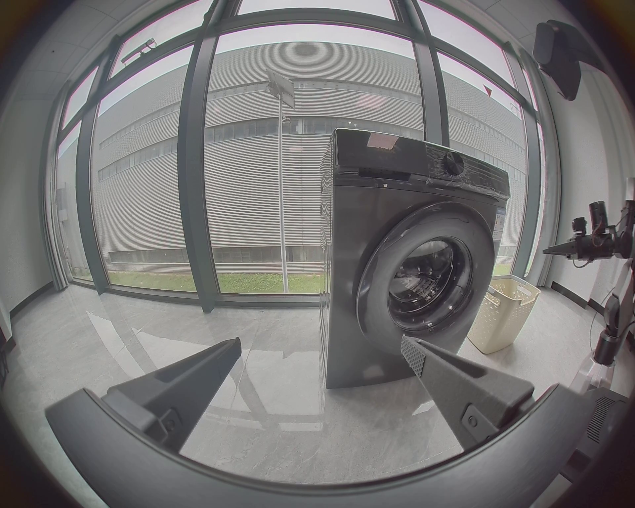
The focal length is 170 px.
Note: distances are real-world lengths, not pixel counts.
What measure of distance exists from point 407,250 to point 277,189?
79.5 cm

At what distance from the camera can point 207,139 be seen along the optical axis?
81.2cm

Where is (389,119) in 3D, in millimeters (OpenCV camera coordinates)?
(440, -811, 824)

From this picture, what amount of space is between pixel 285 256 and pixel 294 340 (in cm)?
50.0

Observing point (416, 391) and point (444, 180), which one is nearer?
point (444, 180)

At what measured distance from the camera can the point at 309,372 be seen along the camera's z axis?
0.639 m

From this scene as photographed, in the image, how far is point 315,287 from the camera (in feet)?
3.737

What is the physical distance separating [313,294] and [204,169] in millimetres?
1074

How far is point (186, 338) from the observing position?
0.753m

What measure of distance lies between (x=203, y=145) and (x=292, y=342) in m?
1.236

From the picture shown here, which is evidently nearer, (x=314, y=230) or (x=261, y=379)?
(x=261, y=379)

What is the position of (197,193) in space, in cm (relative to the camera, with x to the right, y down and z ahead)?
(-69.4, -35.1, 85.0)

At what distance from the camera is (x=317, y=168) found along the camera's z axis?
2.986 ft

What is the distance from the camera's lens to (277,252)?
1056 millimetres

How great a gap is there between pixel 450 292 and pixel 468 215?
0.267 m

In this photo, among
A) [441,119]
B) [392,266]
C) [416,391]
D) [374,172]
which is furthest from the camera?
[441,119]

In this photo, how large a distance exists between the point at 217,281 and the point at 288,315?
55.3 cm

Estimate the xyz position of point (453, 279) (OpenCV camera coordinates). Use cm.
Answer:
(45.7, 8.9, 47.4)

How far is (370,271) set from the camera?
36.8 centimetres

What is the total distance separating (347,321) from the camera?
0.440 meters

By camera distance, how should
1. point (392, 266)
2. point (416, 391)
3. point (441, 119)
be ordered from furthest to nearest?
point (441, 119)
point (416, 391)
point (392, 266)

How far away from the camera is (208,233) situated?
97.8 cm

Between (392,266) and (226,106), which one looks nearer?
(392,266)
